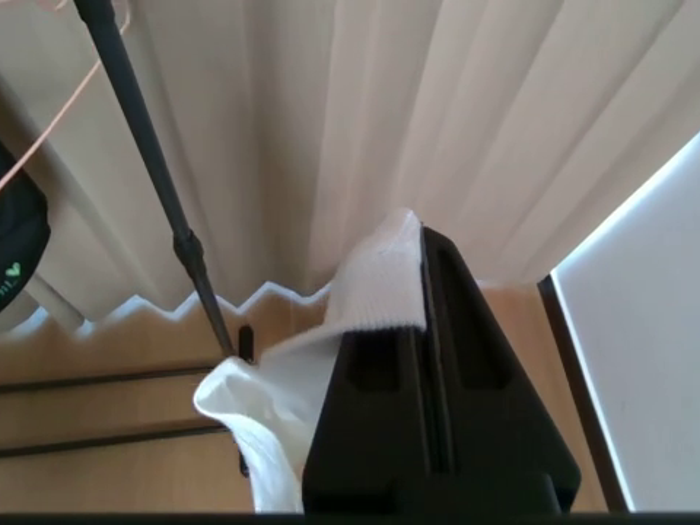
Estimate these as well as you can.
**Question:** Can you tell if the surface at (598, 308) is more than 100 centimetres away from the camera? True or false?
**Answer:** True

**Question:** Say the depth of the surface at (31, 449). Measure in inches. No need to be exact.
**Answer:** 48 inches

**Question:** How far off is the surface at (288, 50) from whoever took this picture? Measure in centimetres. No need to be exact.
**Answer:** 71 centimetres

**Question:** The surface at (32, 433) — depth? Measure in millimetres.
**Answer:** 1252 millimetres

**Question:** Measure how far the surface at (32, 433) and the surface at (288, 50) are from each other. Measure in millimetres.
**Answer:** 1176 millimetres

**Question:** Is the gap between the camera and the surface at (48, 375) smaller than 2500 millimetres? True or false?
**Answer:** True

